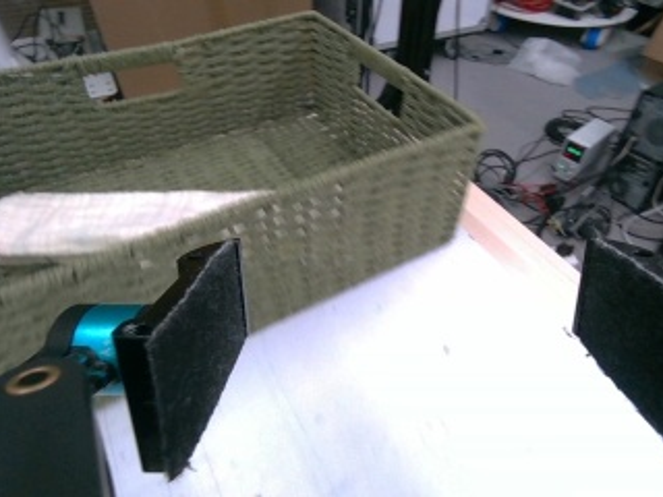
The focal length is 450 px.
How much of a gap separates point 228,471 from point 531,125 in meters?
1.865

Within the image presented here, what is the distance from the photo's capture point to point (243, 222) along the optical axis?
26.1 centimetres

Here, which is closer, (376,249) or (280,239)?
(280,239)

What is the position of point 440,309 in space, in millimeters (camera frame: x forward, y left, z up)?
(345, -85, -48)

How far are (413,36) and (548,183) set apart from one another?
2.270 feet

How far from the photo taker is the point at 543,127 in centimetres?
176.9

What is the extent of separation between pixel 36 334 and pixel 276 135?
0.329 m

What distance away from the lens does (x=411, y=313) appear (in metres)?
0.344

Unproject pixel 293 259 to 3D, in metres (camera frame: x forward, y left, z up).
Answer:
(0.303, 0.025, -0.008)

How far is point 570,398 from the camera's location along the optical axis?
29.2cm

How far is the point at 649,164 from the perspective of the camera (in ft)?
4.205

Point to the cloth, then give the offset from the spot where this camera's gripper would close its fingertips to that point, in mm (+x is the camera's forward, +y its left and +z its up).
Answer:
(112, 222), offset (267, 194, 27)

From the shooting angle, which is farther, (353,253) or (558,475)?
(353,253)

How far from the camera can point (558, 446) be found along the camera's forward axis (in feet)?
0.888

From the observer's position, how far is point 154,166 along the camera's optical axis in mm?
469

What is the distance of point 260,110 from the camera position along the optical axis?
507mm

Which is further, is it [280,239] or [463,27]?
[463,27]

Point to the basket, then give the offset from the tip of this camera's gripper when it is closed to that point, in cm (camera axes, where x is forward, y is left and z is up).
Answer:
[340, 208], offset (18.0, 1.1, 3.2)

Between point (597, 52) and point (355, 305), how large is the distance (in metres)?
2.607
